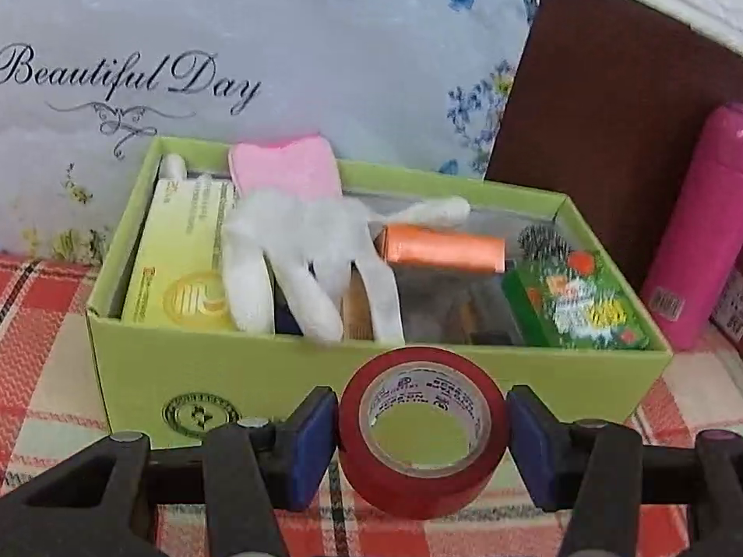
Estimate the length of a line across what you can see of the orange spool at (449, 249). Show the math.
True size ≈ 7.1 cm
Opposite edges: (376, 242), (506, 255)
Size in pixels = √((506 − 376)² + (255 − 242)²) = 131 px
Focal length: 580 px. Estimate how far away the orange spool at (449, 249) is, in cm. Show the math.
Depth = focal length × true size ÷ size in pixels = 580 × 7.1 ÷ 131 = 31.4 cm
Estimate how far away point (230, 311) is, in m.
0.22
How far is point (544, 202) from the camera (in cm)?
39.9
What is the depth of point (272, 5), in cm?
29.9
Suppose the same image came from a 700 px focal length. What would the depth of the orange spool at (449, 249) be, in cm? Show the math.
Depth = focal length × true size ÷ size in pixels = 700 × 7.1 ÷ 131 = 37.9 cm
